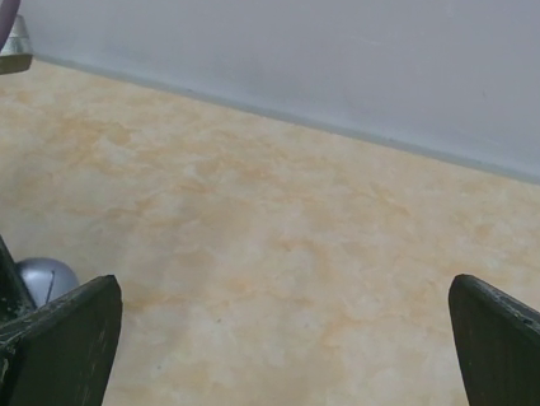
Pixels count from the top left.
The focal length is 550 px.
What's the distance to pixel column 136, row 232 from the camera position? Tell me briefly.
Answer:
Pixel column 136, row 232 is at a depth of 470 millimeters.
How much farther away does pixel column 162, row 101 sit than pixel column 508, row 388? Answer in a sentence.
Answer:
With pixel column 508, row 388 set to zero depth, pixel column 162, row 101 sits at 487 millimeters.
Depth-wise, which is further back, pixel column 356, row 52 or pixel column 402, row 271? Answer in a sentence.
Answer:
Of pixel column 356, row 52 and pixel column 402, row 271, the one farther from the camera is pixel column 356, row 52.
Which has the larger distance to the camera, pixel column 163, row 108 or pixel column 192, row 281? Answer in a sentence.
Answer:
Between pixel column 163, row 108 and pixel column 192, row 281, the object deeper in the scene is pixel column 163, row 108.
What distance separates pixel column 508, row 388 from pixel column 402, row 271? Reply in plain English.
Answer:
Straight-line distance, pixel column 508, row 388 to pixel column 402, row 271: 354 millimeters.
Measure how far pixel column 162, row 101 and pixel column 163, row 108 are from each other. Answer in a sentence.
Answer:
In the real scene, pixel column 162, row 101 and pixel column 163, row 108 are separated by 13 millimeters, point to point.
